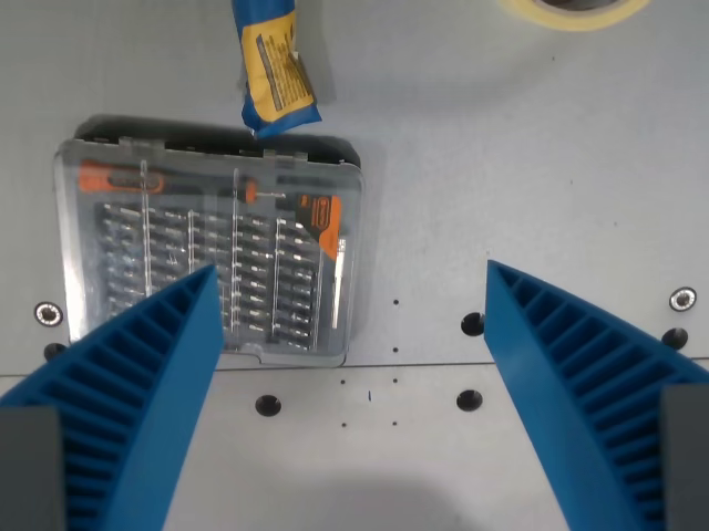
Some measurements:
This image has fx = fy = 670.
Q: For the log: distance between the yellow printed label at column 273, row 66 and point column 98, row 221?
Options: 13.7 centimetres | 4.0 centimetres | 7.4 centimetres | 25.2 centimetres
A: 13.7 centimetres
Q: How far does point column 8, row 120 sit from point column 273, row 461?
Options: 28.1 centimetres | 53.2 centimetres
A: 28.1 centimetres
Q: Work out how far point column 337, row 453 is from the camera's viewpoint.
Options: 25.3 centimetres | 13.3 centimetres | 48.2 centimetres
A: 48.2 centimetres
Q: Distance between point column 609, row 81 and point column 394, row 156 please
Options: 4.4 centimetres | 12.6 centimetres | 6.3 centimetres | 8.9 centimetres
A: 12.6 centimetres
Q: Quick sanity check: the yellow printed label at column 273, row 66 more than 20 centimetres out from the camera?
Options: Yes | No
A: Yes
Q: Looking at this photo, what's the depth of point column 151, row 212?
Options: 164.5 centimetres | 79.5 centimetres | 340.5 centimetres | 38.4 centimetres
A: 38.4 centimetres
